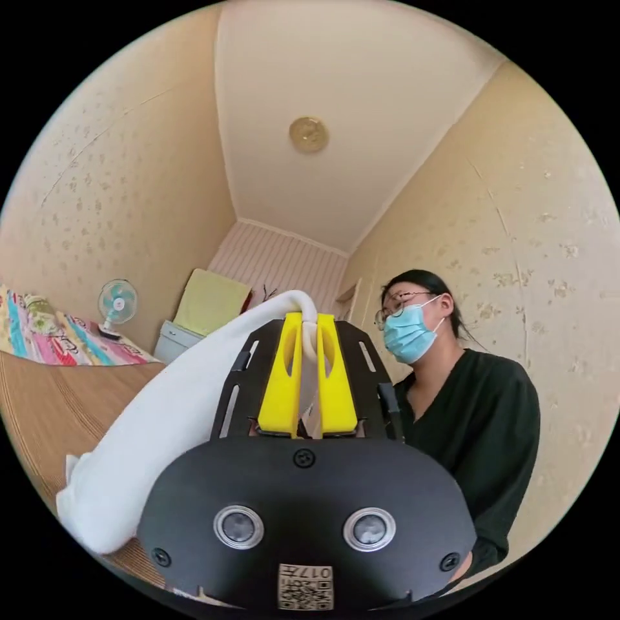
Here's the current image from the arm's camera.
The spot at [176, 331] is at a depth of 8.0 feet.
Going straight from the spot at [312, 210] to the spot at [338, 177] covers 3.0 feet.
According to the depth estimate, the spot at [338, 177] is 7.2 feet from the camera.
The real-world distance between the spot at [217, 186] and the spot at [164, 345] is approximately 9.1 feet.
